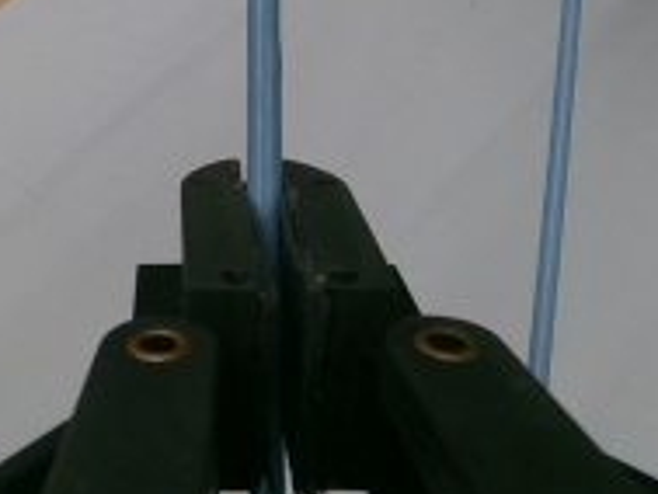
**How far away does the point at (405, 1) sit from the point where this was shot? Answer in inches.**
15.4 inches.

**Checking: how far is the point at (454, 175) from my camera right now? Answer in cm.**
34.0 centimetres.

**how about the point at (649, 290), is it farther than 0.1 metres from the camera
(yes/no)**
Yes.

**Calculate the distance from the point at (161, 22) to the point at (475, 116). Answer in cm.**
17.2 centimetres.

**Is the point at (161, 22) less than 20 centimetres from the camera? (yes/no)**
No.

